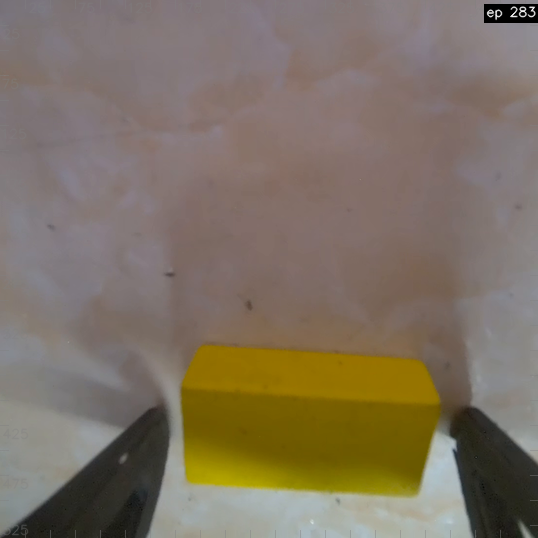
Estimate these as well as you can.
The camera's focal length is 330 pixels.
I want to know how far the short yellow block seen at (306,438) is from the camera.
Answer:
About 0.08 meters.
